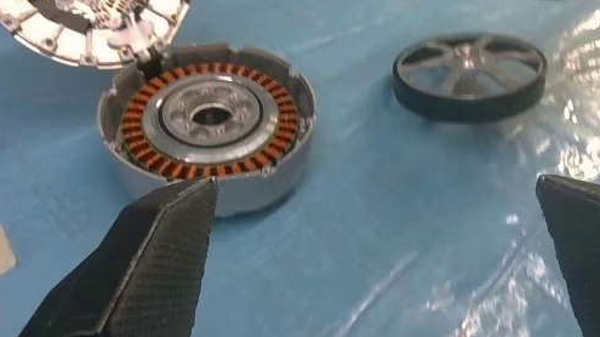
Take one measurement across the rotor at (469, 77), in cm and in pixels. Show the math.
Real size ≈ 7.9 cm
Endpoints: (393, 77), (546, 77)
Size in the image = 546 - 393 = 153 px
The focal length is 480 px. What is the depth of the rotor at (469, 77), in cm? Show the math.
Depth = focal length · real size / size in the image = 480 · 7.9 / 153 = 24.8 cm
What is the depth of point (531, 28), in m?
0.349
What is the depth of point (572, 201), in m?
0.088
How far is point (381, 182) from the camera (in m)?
0.233
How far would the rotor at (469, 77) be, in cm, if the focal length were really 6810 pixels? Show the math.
Depth = focal length · real size / size in the image = 6810 · 7.9 / 153 = 351.6 cm
